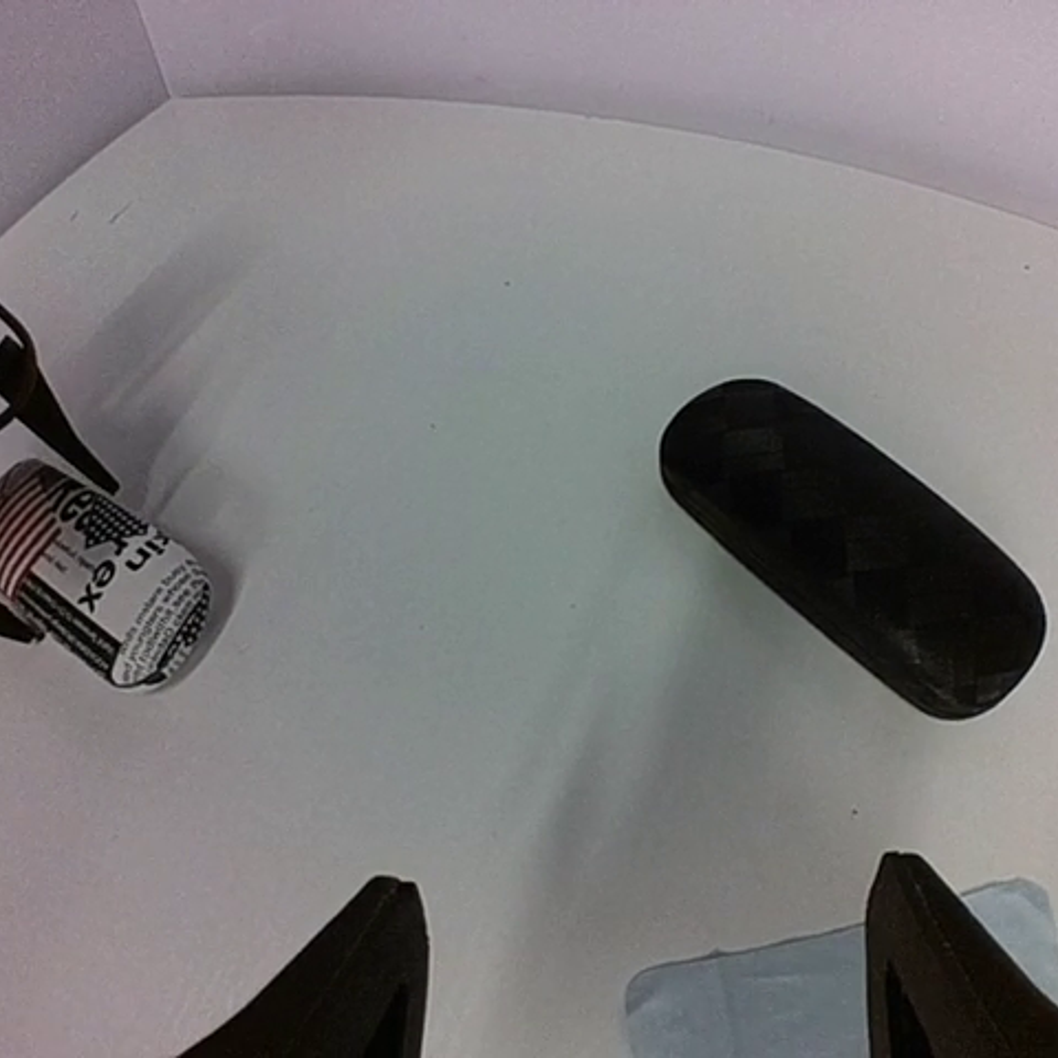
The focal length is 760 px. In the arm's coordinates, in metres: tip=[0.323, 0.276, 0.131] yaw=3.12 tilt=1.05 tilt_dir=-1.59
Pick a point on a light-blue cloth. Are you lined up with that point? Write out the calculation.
Light-blue cloth: at (783, 1001)
Spot straight below the gripper: (637, 953)
Error right in the image: about 0.043 m
Error up in the image: about -0.018 m
Image right, in the arm's axes = (cos(yaw), sin(yaw)) = (cos(3.12), sin(3.12)) = (-1.000, 0.022)
Image up, in the arm's axes = (-sin(yaw), cos(yaw)) = (-0.022, -1.000)
Move = error right * image right + error up * image up = 0.043 * (-1.000, 0.022) + (-0.018) * (-0.022, -1.000) = (-0.043, 0.019) m
Target = tip + move = (0.323, 0.276) + (-0.043, 0.019) = (0.280, 0.295) m
Length of the move = sqrt((-0.043)^2 + 0.019^2) = 0.047 m
Lined up (within 0.02 m)? 0.047 >= 0.02, so no
